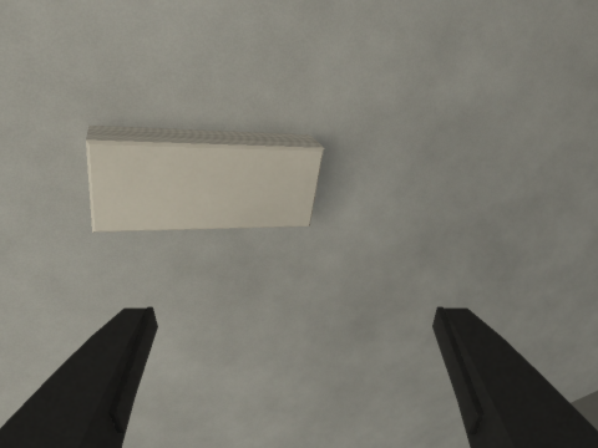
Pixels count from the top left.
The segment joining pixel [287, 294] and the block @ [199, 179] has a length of 10 centimetres.
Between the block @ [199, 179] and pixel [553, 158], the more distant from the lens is pixel [553, 158].
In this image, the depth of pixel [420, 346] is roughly 33 centimetres.
